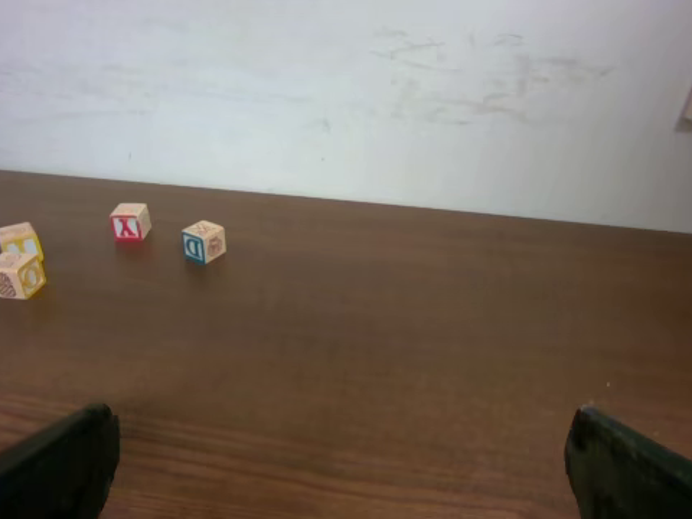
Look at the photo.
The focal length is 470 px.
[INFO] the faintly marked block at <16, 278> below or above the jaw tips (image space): above
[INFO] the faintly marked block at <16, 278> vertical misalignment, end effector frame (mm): down: 107
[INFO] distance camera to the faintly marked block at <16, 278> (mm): 390
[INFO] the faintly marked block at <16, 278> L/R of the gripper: left
